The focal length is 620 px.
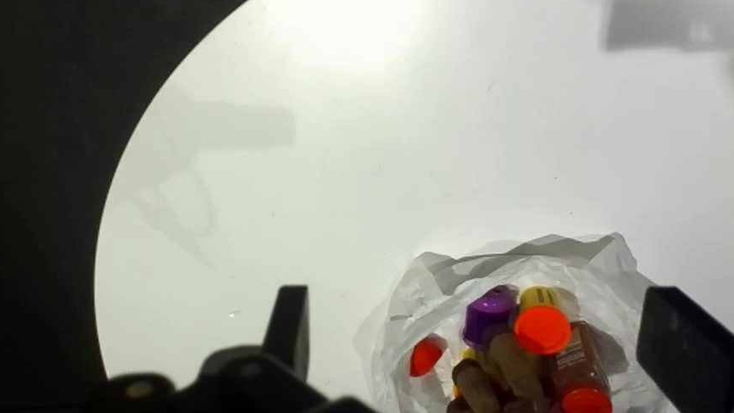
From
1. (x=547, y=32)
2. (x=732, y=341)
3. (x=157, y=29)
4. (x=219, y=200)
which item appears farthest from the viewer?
(x=157, y=29)

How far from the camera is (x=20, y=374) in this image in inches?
79.20

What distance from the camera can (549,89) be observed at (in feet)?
1.830

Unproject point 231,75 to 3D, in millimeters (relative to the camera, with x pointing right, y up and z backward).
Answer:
(-132, 127, -610)

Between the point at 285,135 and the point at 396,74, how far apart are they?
0.421ft

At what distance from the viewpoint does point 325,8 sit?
1.861 ft

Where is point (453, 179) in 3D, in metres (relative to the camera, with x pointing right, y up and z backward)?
(0.084, 0.026, -0.606)

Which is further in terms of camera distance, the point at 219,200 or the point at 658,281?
the point at 219,200

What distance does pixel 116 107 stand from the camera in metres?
1.563

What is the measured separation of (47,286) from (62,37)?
754 mm

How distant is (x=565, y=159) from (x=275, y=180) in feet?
0.939

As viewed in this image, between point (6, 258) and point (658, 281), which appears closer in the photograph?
point (658, 281)

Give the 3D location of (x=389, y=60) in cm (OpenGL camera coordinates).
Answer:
(2.1, 13.4, -57.5)

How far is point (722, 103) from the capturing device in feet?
1.757

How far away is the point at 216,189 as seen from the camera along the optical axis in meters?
0.663

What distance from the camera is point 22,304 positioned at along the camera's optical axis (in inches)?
74.19

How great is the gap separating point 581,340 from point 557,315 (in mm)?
47

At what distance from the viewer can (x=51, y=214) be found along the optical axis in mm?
1730

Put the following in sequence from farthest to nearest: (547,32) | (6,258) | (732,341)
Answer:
(6,258)
(547,32)
(732,341)

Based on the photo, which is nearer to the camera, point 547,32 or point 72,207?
point 547,32

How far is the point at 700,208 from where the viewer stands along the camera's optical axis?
57.2 centimetres

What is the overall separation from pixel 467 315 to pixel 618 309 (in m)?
0.144

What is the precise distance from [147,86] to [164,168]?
95.4 cm
